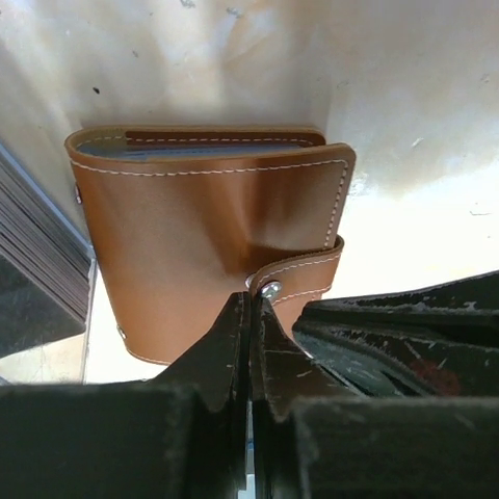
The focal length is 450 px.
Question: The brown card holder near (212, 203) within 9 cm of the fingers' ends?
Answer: Yep

